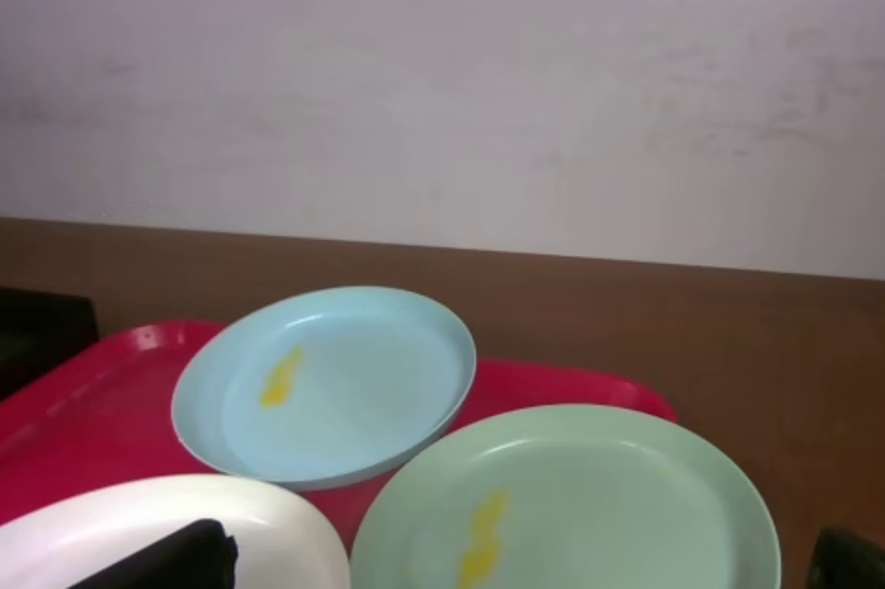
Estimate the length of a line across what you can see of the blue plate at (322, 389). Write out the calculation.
Physical size ≈ 18.4 cm
Opposite edges: (172, 419), (475, 359)
Size in the image = √((475 - 172)² + (419 - 359)²) = 309 px
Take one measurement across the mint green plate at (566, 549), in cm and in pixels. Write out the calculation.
Physical size ≈ 18.5 cm
Opposite edges: (357, 536), (774, 536)
Size in the image = 774 - 357 = 417 px
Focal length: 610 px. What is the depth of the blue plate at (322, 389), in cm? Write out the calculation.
Distance from the camera = focal length · physical size / size in the image = 610 · 18.4 / 309 = 36.3 cm
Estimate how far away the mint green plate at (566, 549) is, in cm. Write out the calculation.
Distance from the camera = focal length · physical size / size in the image = 610 · 18.5 / 417 = 27.1 cm
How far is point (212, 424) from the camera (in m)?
0.366
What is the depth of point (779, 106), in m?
0.529
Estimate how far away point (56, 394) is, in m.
0.396
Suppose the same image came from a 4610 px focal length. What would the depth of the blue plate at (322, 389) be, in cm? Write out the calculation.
Distance from the camera = focal length · physical size / size in the image = 4610 · 18.4 / 309 = 274.5 cm
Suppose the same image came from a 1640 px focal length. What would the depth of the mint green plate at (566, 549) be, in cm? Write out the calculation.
Distance from the camera = focal length · physical size / size in the image = 1640 · 18.5 / 417 = 72.8 cm
